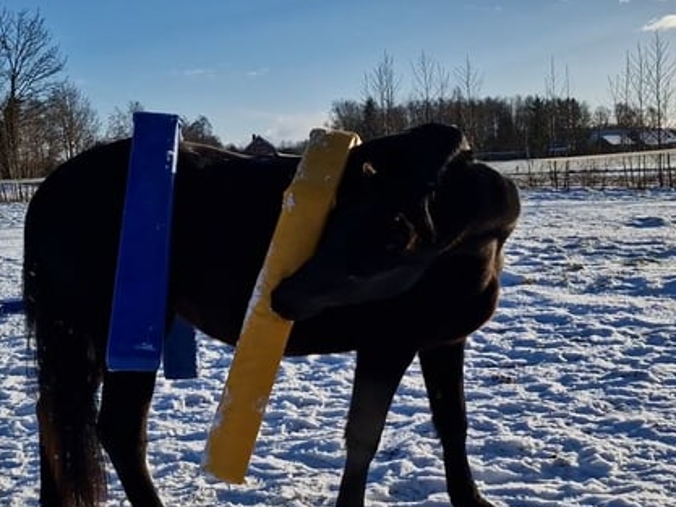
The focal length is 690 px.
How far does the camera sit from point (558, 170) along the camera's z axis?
2882 mm

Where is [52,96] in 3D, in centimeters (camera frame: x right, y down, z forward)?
(-91, -50, 223)

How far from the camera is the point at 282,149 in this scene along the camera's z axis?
8.60 ft

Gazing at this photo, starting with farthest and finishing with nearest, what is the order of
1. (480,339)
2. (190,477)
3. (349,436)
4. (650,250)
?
(650,250) > (480,339) > (190,477) > (349,436)

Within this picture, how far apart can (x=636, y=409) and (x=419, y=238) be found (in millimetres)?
2572

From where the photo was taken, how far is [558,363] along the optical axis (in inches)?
195

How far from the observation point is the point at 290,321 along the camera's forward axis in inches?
80.5

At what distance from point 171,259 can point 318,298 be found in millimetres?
637

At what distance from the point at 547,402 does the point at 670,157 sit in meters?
1.80

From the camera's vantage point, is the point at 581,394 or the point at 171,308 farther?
the point at 581,394

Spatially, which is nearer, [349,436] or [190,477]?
[349,436]

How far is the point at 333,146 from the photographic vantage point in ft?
6.86

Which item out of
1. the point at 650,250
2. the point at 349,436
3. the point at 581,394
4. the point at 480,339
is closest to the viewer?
the point at 349,436

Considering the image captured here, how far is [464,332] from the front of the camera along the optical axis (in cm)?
255

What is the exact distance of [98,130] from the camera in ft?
8.12

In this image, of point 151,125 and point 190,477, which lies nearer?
point 151,125

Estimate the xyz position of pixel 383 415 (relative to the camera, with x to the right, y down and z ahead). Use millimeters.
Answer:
(173, 622, 2606)

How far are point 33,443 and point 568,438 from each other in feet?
9.47

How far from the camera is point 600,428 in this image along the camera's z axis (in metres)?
3.70

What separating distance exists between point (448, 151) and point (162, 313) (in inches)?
39.4

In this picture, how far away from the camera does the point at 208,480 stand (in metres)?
3.26

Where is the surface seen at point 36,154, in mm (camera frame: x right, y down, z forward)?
(-1120, -364, 2567)

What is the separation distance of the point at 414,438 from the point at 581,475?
2.91 ft
